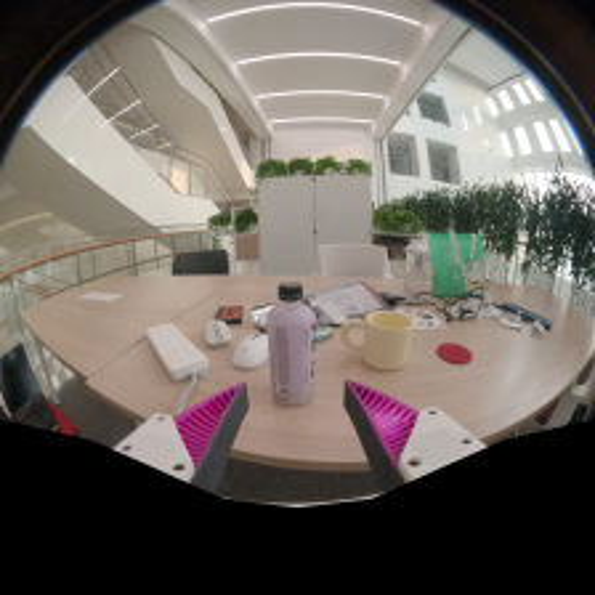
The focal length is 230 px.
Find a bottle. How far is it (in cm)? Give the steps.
Position in the image: (290, 325)
Edges: (269, 342), (314, 342)
Size in pixels = 314 - 269 = 45 px
Actual size: about 5.7 cm
Distance from the camera = focal length * actual size / size in pixels = 230 * 5.7 / 45 = 29.1 cm
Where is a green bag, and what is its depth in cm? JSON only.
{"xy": [458, 258], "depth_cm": 74.9}
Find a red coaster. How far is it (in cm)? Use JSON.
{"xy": [450, 351], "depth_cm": 42.0}
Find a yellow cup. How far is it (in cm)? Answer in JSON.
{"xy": [386, 343], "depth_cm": 37.4}
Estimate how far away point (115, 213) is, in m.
2.512
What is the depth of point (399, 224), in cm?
313.9
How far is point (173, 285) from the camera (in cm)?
107.3
